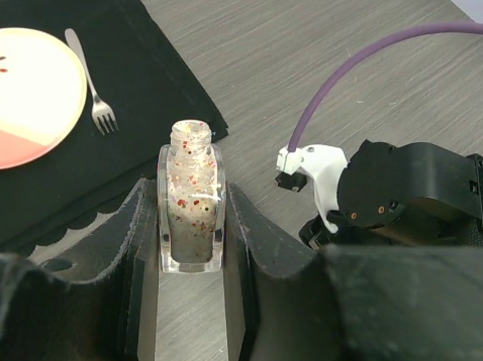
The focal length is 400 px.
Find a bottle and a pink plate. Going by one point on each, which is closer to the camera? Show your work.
Bottle: pixel (191, 175), depth ~ 11.7 cm
Pink plate: pixel (2, 96), depth ~ 50.7 cm
Comparison: 11.7 < 50.7
Answer: bottle
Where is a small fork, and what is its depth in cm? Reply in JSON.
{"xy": [103, 116], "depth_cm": 50.7}
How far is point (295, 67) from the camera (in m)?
0.576
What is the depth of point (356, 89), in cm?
56.9
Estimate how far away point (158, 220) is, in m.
0.126
